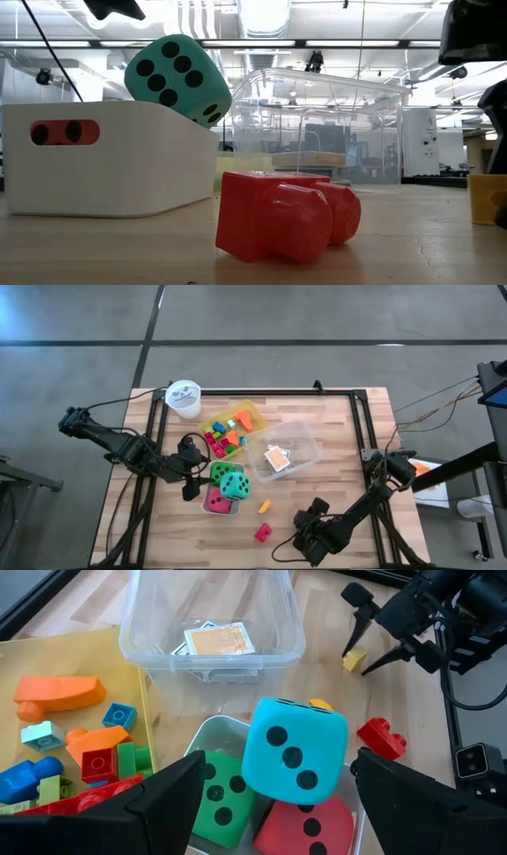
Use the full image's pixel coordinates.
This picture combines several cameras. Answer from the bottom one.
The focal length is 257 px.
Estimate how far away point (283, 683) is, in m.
0.432
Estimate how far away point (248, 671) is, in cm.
28.1
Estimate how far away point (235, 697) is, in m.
0.357
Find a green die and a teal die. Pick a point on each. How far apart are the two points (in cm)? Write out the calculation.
Green die: at (224, 799), depth ≈ 25.2 cm
Teal die: at (294, 750), depth ≈ 20.9 cm
Difference across the image ≈ 8.3 cm
Depth difference = 25.2 - 20.9 = 4.3 cm
Total distance = sqrt(difference across the image^2 + depth difference^2) = sqrt(8.3^2 + 4.3^2) = 9.3 cm
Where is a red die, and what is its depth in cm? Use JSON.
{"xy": [305, 824], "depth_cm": 24.9}
